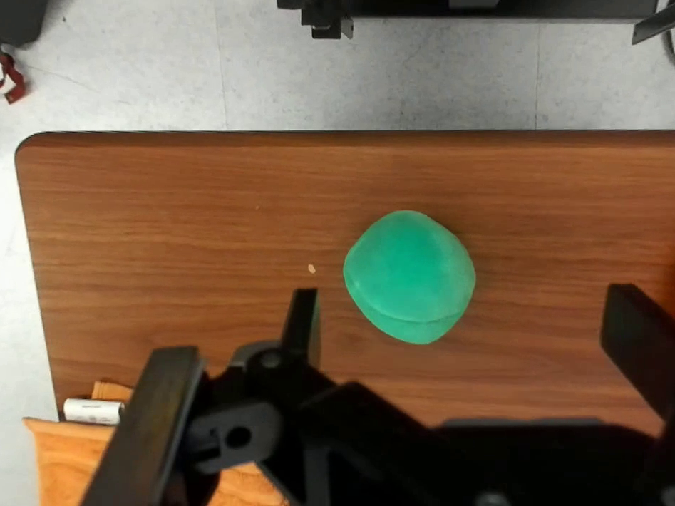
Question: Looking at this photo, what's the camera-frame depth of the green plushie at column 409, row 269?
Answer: 24.0 centimetres.

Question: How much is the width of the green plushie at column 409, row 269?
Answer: Around 6.3 centimetres across.

